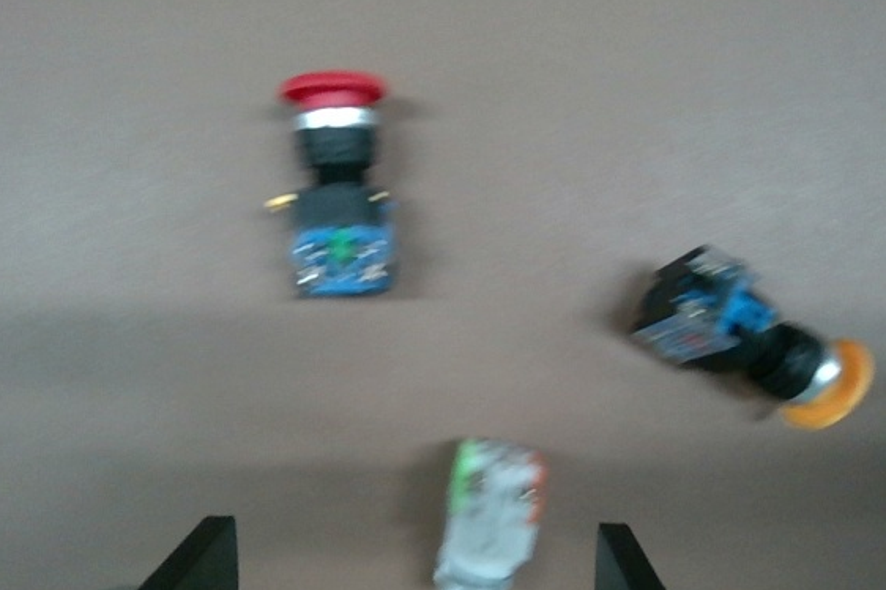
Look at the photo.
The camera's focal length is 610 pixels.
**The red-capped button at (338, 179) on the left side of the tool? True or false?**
true

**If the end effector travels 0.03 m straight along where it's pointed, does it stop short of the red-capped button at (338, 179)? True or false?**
true

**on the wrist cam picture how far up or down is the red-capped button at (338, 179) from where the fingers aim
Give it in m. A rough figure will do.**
0.11 m up

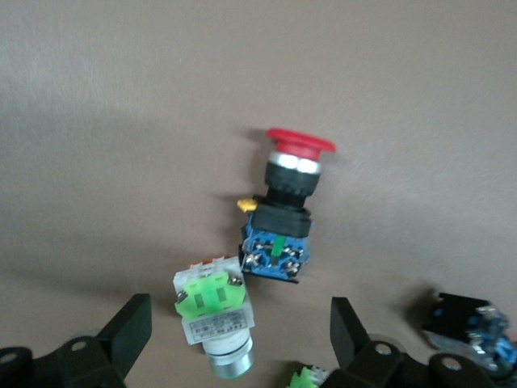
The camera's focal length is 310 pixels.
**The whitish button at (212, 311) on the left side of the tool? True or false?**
true

